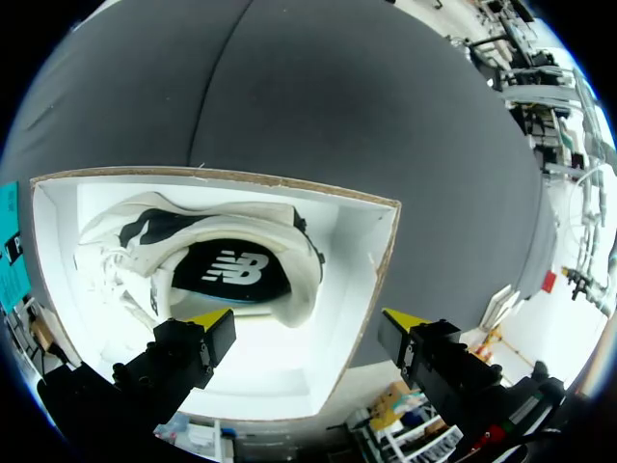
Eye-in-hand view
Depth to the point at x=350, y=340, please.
0.168 m

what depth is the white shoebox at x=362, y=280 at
0.163 m

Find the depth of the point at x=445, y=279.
0.325 m

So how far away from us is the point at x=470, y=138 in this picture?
0.253 m

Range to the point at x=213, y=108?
0.166 m

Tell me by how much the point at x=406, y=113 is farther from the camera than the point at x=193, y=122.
0.050 m

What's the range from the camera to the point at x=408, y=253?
0.277 m

